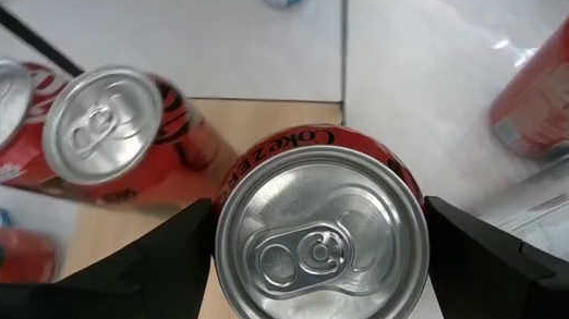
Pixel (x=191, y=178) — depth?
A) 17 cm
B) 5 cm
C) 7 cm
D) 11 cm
A)

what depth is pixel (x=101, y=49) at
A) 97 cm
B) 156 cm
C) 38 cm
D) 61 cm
C)

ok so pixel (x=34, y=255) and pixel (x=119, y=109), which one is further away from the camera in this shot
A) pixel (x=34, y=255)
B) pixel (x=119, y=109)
A)

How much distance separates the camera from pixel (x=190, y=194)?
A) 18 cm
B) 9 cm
A)

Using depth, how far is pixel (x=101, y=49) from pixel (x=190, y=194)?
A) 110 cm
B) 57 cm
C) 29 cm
C)

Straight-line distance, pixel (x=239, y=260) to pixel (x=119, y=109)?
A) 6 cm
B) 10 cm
B)

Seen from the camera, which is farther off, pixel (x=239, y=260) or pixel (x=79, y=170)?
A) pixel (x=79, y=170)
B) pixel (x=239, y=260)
A)

